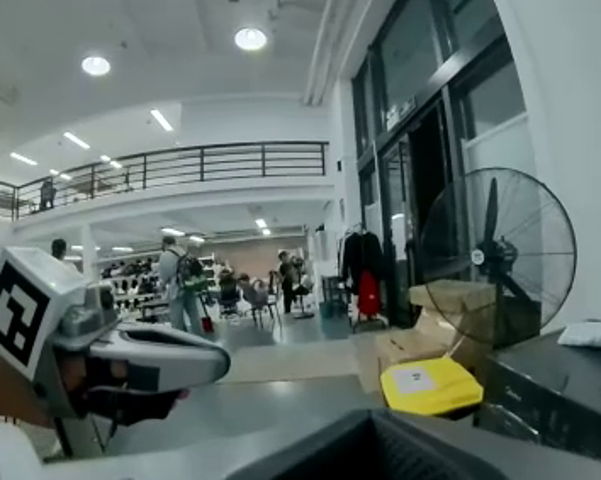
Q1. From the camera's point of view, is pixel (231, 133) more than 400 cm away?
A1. yes

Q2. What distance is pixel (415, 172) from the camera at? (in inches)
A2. 101.0 in

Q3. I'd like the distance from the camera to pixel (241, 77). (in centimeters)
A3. 491.7 cm

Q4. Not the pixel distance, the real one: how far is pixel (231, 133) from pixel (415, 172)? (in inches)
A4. 162.2 in

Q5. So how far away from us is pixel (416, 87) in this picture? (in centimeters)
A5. 264.4 cm

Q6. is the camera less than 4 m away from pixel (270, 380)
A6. yes

